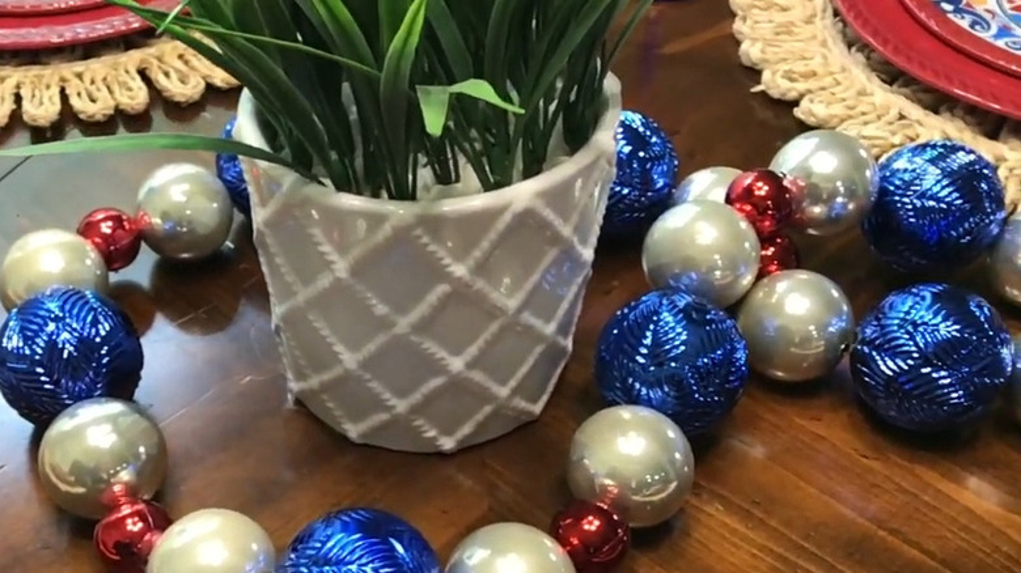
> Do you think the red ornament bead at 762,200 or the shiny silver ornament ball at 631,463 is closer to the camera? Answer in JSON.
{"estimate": "shiny silver ornament ball"}
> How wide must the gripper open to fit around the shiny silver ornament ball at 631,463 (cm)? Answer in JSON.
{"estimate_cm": 4.5}
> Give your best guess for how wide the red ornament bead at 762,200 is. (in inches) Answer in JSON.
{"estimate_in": 1.1}
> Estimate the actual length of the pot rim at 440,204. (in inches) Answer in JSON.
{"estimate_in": 5.2}
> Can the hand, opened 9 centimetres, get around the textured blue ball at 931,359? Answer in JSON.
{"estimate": true}
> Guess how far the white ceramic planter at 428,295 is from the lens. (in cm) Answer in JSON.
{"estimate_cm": 71.5}
